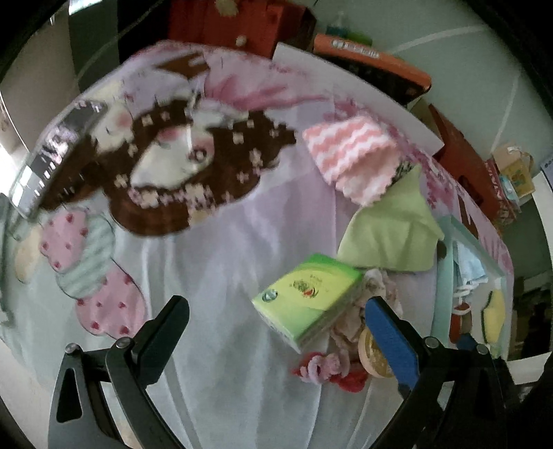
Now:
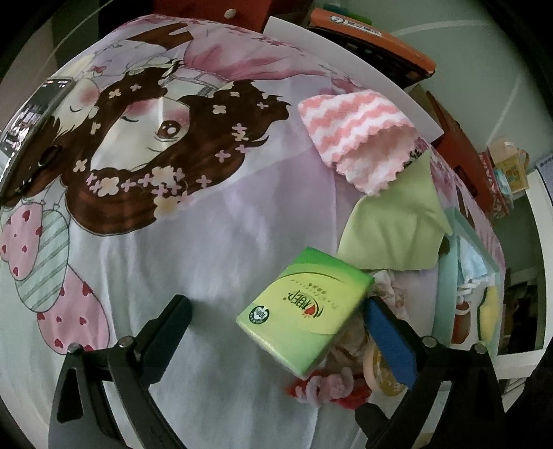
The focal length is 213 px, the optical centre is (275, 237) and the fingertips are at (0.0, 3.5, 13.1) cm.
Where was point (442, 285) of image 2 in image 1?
[440, 286]
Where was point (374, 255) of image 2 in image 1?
[367, 256]
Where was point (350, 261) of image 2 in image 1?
[346, 261]
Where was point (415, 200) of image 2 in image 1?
[407, 209]
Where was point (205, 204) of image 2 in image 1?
[228, 216]
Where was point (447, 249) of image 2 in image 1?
[445, 253]
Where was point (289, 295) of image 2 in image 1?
[294, 283]
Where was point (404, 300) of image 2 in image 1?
[396, 295]
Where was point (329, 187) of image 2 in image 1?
[330, 201]
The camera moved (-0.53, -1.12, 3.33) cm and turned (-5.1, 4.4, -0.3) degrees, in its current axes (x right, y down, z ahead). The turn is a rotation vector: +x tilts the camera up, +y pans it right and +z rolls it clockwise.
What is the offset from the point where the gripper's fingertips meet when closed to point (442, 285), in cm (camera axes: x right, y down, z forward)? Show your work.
Match in image 1: (440, 286)
Lens distortion: too large to triangulate
Depth ~ 18.4 cm
Right of the camera ~ 19.2 cm
Down from the camera ~ 5.4 cm
Offset = (right, down, depth) - fingertips = (19.2, 5.4, 18.4) - (0.0, 3.5, 13.1) = (19.2, 1.9, 5.3) cm
Between the fingers? no
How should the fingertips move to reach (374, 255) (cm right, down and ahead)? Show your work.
Match in image 1: (367, 256)
Lens distortion: small
With the camera's turn undone = (367, 256) rotated by (5.1, -4.4, 0.3) degrees = (348, 237)
Shift in x = 348 - 374 = -26 px
Pixels from centre = 348 - 275 = 73 px
Depth = (focal length * move right - pixels from centre * move ahead) / shift = (213 * (-0.53) - 73 * 3.33) / (-26) = (-112.89 - 243.09) / (-26) = -355.98 / (-26) = 13.7 cm
Right of the camera ~ 6.9 cm
Down from the camera ~ 1.2 cm
Offset = (right, down, depth) - fingertips = (6.9, 1.2, 13.7) - (0.0, 3.5, 13.1) = (6.9, -2.3, 0.6) cm
Between the fingers? no
